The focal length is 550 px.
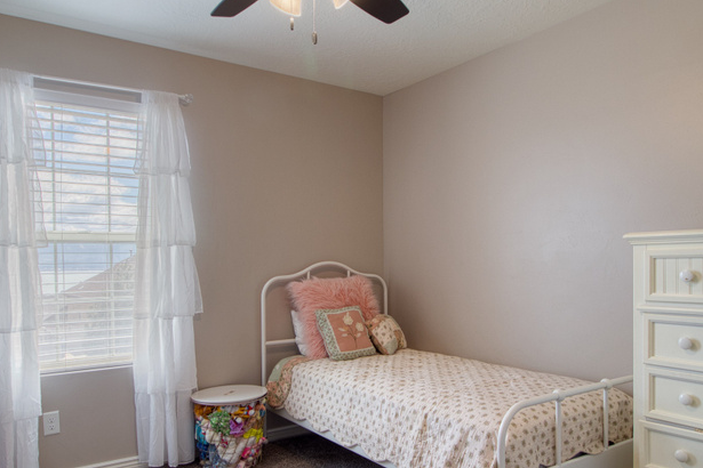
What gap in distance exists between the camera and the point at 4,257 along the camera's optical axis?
8.78 ft

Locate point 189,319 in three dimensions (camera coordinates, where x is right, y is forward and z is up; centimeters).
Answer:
(-94, 315, -50)

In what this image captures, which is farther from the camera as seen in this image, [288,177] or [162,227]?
[288,177]

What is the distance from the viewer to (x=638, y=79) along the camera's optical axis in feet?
8.81

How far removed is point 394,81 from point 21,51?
89.8 inches

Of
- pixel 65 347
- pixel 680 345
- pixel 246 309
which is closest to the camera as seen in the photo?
pixel 680 345

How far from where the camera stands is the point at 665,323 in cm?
206

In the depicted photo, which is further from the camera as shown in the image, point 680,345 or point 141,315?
point 141,315

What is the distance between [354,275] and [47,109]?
7.11ft

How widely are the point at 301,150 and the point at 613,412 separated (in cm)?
253

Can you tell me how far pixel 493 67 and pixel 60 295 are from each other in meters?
2.84

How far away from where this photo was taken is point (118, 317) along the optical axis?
3.13 metres

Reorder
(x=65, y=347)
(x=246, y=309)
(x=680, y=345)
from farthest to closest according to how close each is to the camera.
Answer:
(x=246, y=309) → (x=65, y=347) → (x=680, y=345)

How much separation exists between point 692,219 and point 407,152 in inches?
80.4

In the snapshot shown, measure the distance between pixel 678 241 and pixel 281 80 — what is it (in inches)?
105

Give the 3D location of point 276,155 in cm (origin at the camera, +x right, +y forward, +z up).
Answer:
(-51, 374, 52)

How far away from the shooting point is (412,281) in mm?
3995

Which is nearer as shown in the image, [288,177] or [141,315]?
[141,315]

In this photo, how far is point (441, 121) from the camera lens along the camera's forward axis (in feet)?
12.4

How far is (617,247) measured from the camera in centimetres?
271

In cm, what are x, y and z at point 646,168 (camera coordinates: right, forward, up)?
(141, 263, 31)

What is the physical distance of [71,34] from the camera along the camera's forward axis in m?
3.08

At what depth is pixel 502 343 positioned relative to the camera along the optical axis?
3290 millimetres
